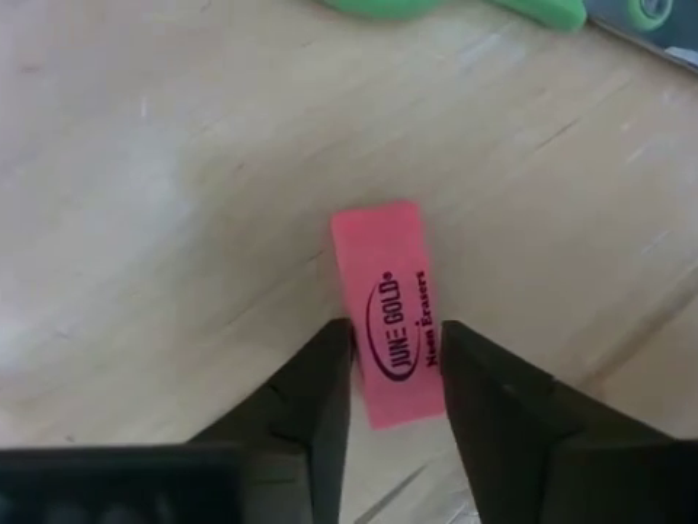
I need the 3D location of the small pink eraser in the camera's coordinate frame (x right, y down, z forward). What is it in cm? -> [0.5, 0.0, 9.7]
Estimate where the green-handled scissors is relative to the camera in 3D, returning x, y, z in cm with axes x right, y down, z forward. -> [7.5, -5.4, 10.9]
